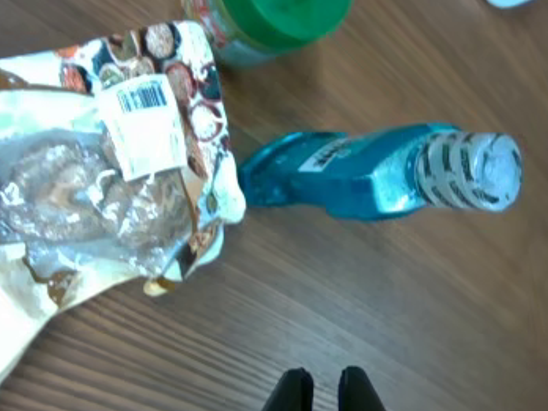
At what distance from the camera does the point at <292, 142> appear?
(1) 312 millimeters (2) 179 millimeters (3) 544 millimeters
(1)
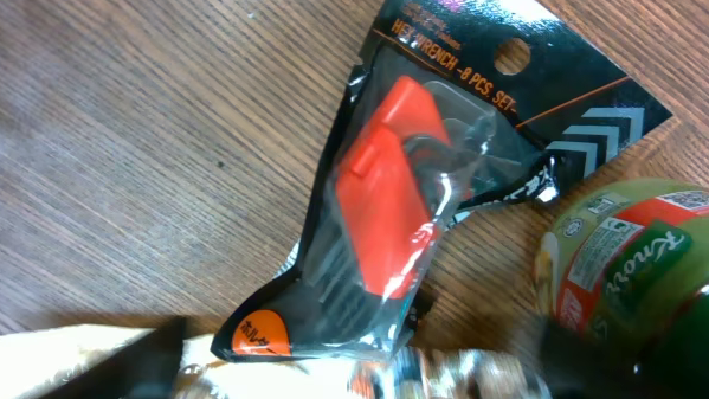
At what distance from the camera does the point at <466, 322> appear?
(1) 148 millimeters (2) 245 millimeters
(1)
